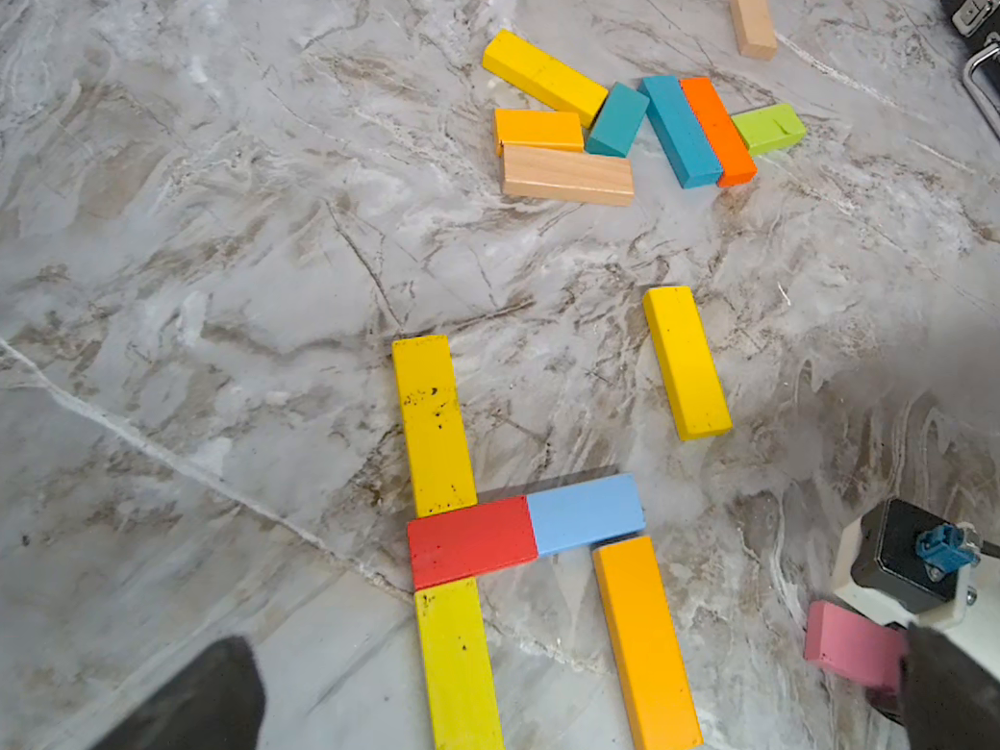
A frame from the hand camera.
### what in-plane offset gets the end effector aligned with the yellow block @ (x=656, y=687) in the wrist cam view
3.8cm to the right, 20.4cm down.

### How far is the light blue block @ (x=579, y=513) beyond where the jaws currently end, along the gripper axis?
18.9cm.

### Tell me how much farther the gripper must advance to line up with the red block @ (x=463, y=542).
16.8cm.

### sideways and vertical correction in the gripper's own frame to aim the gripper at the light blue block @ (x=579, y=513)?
0.1cm to the right, 15.5cm down.

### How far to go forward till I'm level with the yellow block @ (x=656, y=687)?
13.4cm.

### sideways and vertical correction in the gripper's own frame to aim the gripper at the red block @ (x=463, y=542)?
5.5cm to the left, 15.2cm down.

